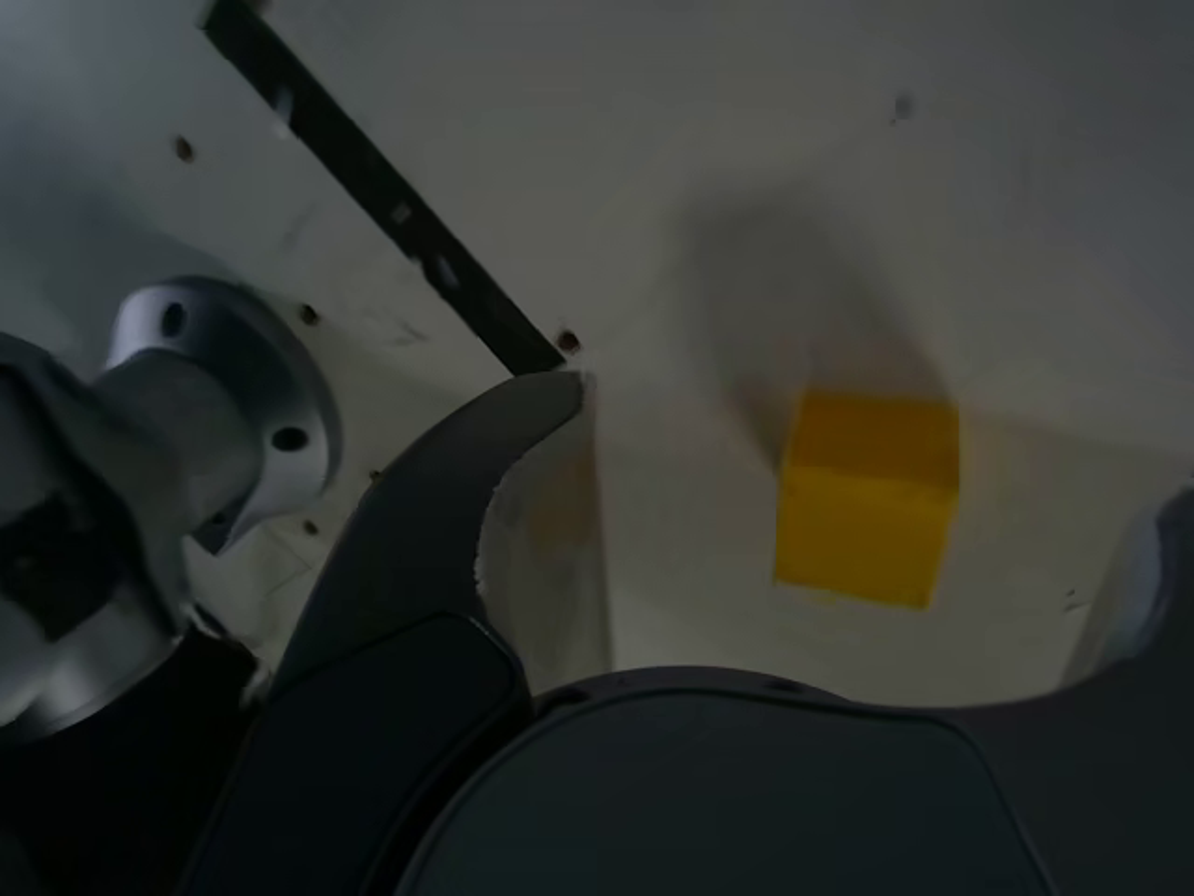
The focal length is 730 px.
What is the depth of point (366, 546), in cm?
8.2
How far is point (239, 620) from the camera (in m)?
0.402
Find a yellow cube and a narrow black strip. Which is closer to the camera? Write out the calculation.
Yellow cube: at (868, 480), depth ≈ 16.9 cm
Narrow black strip: at (247, 42), depth ≈ 21.8 cm
Depths: 16.9 < 21.8
Answer: yellow cube
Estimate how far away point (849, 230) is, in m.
0.182
